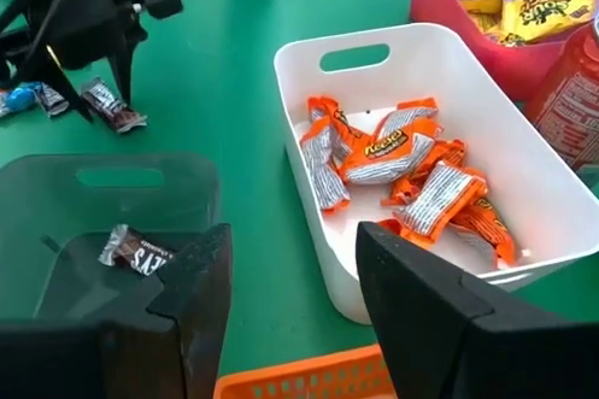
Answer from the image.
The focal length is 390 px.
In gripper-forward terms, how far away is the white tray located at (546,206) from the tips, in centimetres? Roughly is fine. 11 cm
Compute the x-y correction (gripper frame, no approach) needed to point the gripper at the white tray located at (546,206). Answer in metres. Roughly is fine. 0.16 m to the right / 0.04 m down
